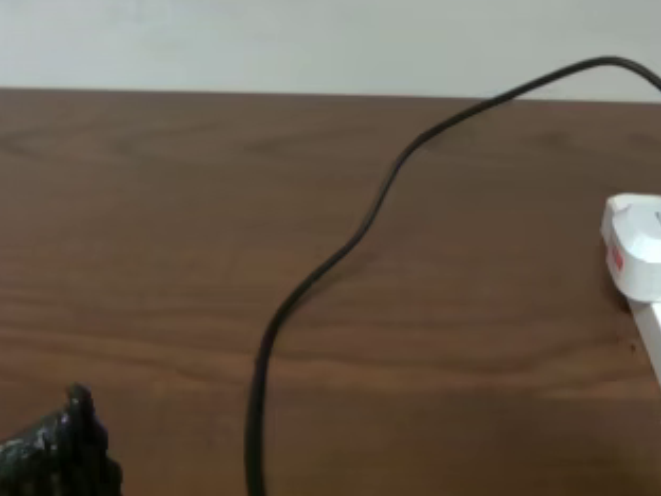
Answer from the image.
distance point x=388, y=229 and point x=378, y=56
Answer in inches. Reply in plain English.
The actual distance between point x=388, y=229 and point x=378, y=56 is close to 8.7 in.
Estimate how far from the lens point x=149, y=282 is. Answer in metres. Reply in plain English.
Point x=149, y=282 appears at a camera distance of 0.412 m.
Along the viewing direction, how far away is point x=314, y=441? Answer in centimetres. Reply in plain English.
In this image, the depth of point x=314, y=441 is roughly 30.7 cm.
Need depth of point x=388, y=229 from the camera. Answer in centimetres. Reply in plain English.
The distance between the lens and point x=388, y=229 is 43.7 cm.
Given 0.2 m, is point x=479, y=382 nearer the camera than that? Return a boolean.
false
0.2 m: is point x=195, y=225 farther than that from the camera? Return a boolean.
true
